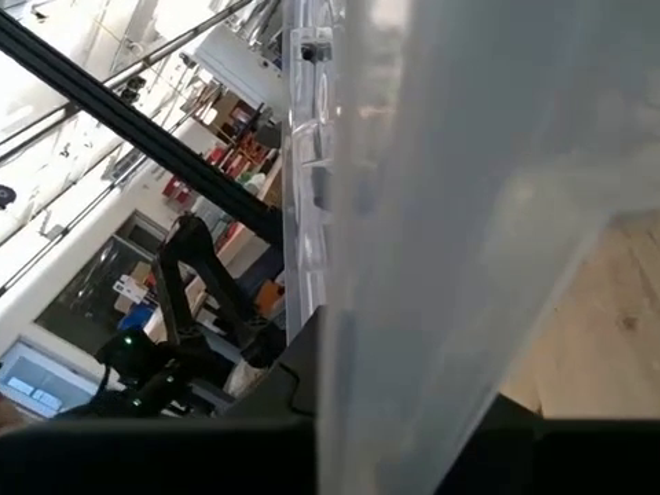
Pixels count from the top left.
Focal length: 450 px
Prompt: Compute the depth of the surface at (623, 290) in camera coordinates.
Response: Approx. 1.5 feet

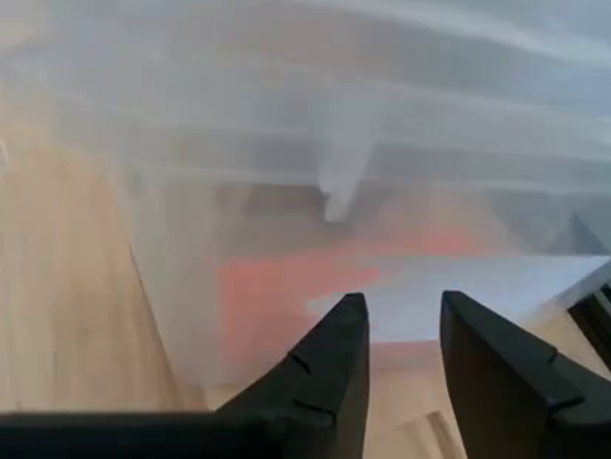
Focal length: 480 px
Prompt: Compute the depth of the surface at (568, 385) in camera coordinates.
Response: Approx. 0.2 feet

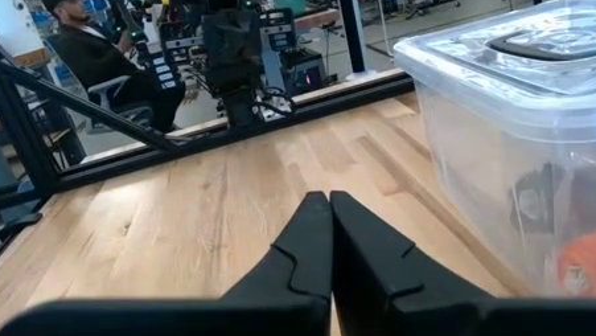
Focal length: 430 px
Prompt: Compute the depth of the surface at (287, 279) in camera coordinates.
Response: Approx. 0.2 feet

